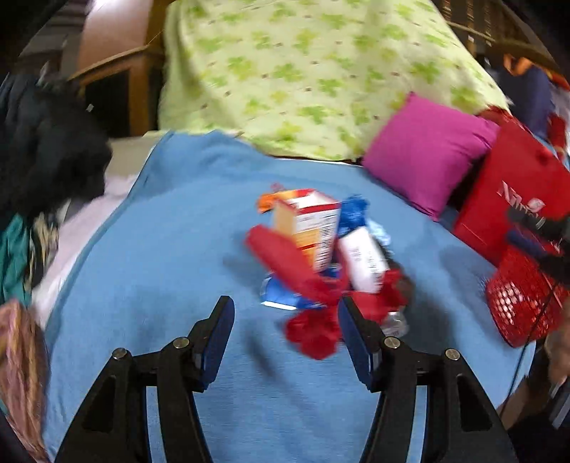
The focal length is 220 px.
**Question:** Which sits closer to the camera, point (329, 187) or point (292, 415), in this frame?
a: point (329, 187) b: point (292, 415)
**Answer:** b: point (292, 415)

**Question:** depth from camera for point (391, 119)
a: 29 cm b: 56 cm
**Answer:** b: 56 cm

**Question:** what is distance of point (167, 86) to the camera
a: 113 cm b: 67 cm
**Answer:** b: 67 cm

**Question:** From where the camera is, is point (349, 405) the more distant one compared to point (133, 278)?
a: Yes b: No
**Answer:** b: No

